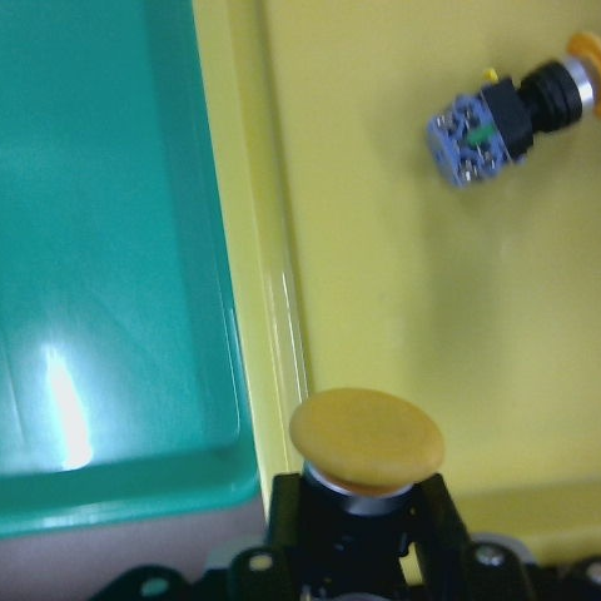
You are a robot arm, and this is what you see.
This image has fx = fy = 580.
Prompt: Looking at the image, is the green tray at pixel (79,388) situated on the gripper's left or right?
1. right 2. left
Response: 2

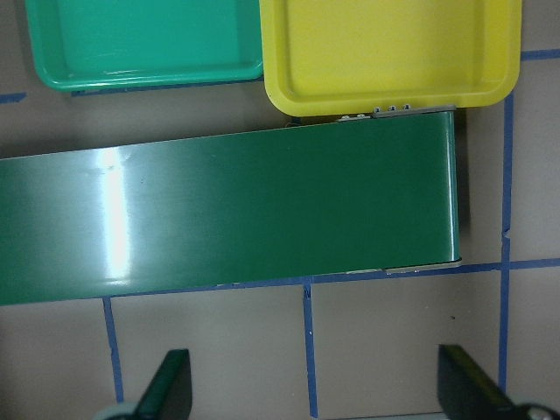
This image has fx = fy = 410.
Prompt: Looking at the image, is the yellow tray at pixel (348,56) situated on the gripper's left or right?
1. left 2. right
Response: 2

